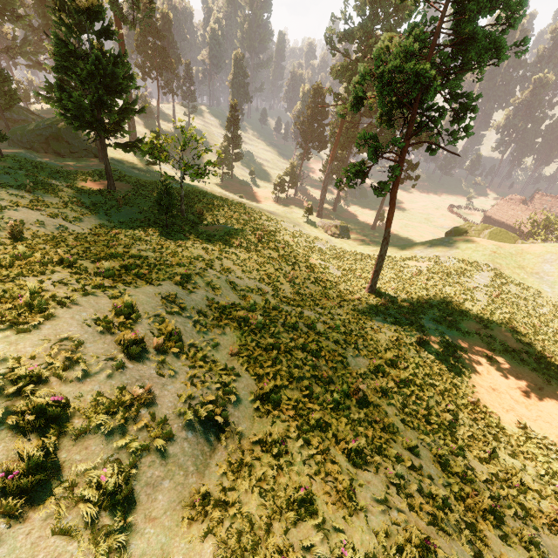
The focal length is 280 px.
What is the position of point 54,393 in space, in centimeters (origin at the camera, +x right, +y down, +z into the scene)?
(-386, 197, 479)

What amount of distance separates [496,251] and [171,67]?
68.5 meters

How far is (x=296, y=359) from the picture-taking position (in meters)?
10.1

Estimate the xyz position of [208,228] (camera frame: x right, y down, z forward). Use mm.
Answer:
(-5872, -4195, 23344)

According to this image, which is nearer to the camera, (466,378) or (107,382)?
(107,382)

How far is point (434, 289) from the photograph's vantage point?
79.8ft

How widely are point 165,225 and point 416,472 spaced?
20519 millimetres

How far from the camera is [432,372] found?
1358cm

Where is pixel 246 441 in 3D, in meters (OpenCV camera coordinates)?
(-0.78, 3.86, 6.62)

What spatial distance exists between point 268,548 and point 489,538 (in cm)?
607

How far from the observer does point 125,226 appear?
19.8 meters

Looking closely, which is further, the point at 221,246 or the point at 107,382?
the point at 221,246

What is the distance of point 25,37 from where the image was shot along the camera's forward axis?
50594 millimetres

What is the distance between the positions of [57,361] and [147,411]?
199cm

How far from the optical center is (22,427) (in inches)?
174

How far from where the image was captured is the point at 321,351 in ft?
36.0

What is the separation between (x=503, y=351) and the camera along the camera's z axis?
55.4 feet

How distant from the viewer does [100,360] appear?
5992mm

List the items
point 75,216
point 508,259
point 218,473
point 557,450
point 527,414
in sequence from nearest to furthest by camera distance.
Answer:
1. point 218,473
2. point 557,450
3. point 527,414
4. point 75,216
5. point 508,259

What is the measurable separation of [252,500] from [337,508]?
1771mm

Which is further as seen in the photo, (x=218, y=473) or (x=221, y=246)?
(x=221, y=246)

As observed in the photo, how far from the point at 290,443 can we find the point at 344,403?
301 cm

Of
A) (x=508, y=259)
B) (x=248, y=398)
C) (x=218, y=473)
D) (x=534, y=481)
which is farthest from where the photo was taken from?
(x=508, y=259)
